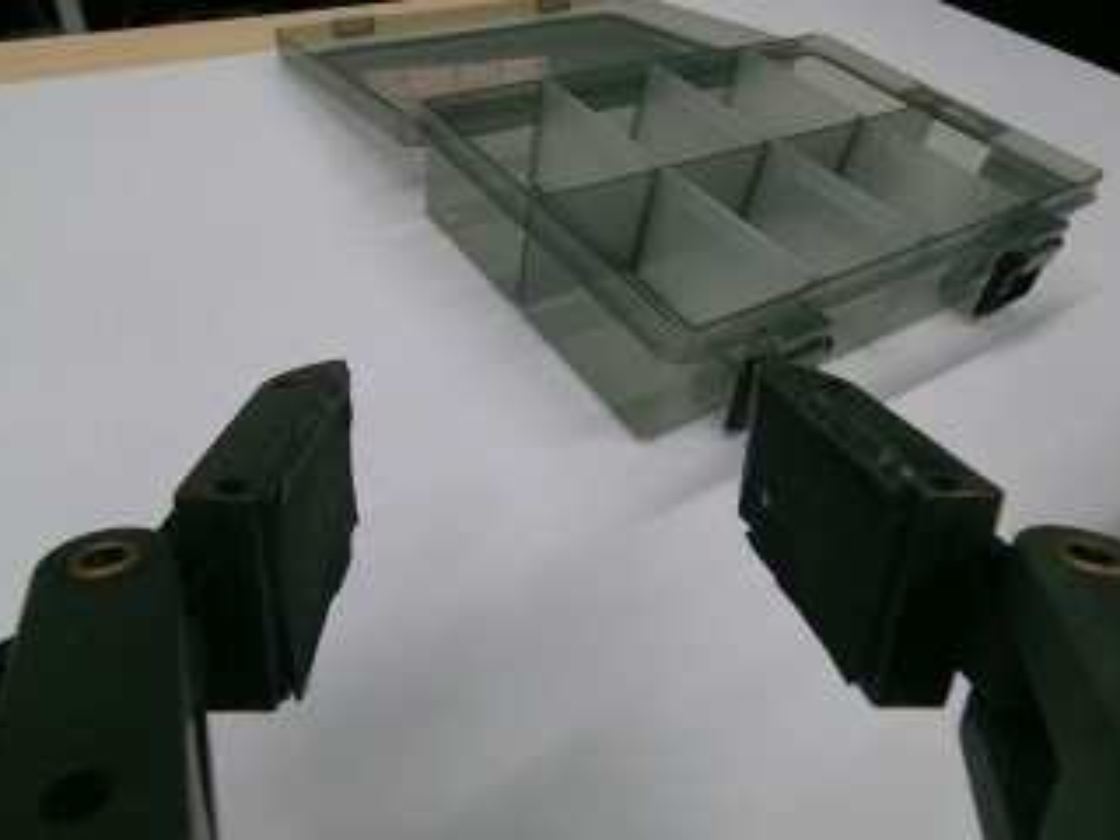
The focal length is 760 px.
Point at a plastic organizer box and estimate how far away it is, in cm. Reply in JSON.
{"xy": [803, 204], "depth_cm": 24.6}
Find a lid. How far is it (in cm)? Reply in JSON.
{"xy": [400, 61], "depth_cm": 35.2}
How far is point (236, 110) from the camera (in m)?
0.32
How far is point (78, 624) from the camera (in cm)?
6.2
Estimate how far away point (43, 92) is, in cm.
31.0
